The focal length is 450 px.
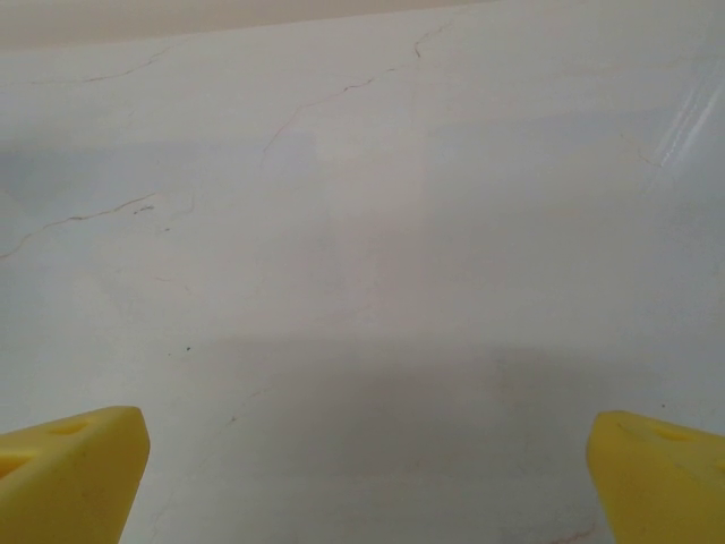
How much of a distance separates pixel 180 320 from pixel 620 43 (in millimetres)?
334

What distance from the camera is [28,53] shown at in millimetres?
396

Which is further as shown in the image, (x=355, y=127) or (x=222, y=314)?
(x=355, y=127)

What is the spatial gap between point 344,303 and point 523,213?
98 millimetres

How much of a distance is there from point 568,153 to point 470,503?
0.612 feet

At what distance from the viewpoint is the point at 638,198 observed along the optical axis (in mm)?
215

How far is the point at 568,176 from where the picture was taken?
0.229 metres

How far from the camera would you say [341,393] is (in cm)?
16.9

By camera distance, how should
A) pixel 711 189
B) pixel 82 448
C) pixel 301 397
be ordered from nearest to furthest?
pixel 82 448, pixel 301 397, pixel 711 189

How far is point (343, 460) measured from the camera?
0.154m

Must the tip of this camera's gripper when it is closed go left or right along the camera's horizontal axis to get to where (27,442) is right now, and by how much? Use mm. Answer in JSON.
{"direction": "left", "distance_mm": 57}

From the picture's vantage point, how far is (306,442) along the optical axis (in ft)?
0.521

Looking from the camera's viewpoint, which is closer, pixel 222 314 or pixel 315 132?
pixel 222 314

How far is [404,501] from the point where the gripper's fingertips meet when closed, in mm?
66

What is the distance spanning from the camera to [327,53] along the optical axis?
337 mm

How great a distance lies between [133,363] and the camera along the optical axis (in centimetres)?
18.7

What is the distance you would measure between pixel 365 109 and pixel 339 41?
0.331 feet

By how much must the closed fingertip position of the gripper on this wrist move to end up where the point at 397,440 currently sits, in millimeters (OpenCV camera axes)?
(12, 25, 62)

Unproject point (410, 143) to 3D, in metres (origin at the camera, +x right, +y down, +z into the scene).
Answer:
(0.029, -0.075, 0.259)

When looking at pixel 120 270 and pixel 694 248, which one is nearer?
pixel 694 248

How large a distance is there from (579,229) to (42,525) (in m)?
0.213

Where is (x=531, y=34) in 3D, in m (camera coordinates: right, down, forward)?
(0.126, -0.175, 0.325)

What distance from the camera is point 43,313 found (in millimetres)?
208

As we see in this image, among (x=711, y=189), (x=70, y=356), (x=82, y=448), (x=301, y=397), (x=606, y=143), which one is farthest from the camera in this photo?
(x=606, y=143)

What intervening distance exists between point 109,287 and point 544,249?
0.676ft

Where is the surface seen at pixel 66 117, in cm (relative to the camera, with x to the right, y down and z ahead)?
(-21.4, -11.2, 32.0)

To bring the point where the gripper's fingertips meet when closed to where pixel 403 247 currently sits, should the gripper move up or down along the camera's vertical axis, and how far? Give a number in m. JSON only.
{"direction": "up", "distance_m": 0.045}
